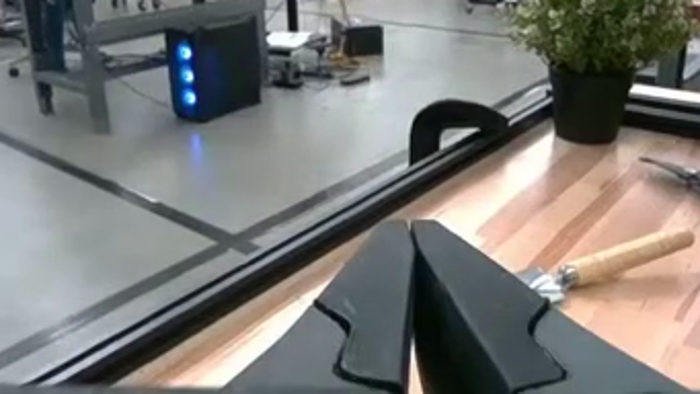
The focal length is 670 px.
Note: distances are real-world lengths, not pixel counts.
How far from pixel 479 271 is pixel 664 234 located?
1.426 ft

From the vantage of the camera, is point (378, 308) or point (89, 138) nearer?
point (378, 308)

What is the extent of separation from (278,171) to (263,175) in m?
0.072

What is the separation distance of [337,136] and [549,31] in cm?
262.0

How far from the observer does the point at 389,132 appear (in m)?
3.262

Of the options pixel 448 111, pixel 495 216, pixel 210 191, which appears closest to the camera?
pixel 495 216

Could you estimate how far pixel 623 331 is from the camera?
1.330 ft

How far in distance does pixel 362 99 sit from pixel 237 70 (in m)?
0.723

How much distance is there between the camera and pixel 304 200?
104.42 inches

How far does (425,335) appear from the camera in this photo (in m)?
0.091

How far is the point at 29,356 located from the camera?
6.161 feet

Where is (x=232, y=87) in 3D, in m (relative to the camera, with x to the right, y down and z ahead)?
(-0.658, -0.621, 3.710)

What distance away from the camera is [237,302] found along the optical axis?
453 millimetres

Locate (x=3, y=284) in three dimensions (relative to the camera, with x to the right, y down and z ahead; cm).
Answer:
(-115.1, 28.7, 222.0)

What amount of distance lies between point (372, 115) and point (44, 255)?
176.6 cm

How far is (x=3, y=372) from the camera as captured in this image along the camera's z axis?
1.812m

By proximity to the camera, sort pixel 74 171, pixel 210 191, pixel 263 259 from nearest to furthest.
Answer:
1. pixel 263 259
2. pixel 210 191
3. pixel 74 171

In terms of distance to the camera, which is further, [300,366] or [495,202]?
[495,202]

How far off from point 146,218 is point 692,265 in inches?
93.31

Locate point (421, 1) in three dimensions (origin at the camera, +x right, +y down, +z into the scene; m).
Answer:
(0.565, -1.545, 5.132)

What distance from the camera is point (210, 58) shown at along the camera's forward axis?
11.659 ft

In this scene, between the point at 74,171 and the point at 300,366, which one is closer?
the point at 300,366

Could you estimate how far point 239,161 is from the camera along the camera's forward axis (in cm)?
305.0
